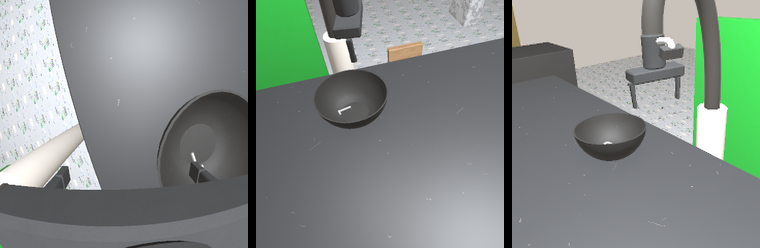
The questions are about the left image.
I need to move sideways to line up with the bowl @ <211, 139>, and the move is 14.4 centimeters right.
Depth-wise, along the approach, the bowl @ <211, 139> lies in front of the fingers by 10.4 centimeters.
